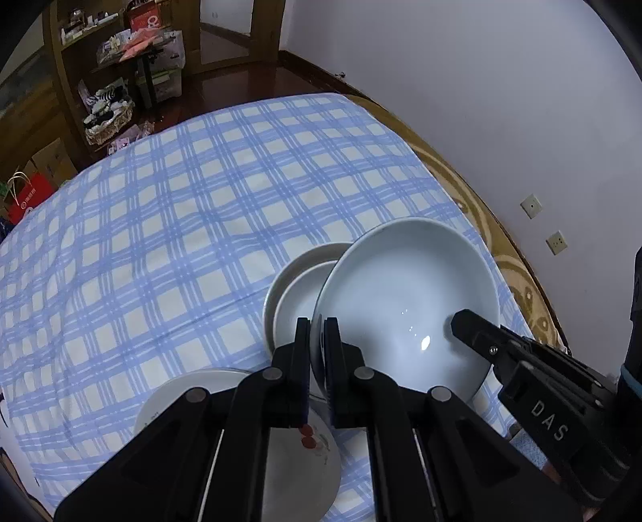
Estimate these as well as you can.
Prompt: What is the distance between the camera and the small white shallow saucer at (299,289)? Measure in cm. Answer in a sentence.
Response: The distance from the camera to the small white shallow saucer at (299,289) comes out to 19.3 centimetres.

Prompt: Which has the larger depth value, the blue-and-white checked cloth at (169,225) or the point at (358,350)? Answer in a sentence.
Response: Between the blue-and-white checked cloth at (169,225) and the point at (358,350), the one lying at greater depth is the blue-and-white checked cloth at (169,225).

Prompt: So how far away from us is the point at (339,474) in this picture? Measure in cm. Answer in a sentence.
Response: In camera coordinates, the point at (339,474) has a depth of 16.2 centimetres.

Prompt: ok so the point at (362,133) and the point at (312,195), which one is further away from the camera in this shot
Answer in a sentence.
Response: From the camera's viewpoint, the farther of the point at (362,133) and the point at (312,195) is the point at (362,133).

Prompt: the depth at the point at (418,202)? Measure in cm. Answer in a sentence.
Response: From where the picture was taken, the point at (418,202) is about 34.3 centimetres away.

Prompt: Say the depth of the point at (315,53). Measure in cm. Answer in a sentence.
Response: Measured from the camera, the point at (315,53) is 131.3 centimetres away.

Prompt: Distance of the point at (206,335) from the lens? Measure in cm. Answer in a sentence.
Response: The point at (206,335) has a depth from the camera of 21.8 centimetres.

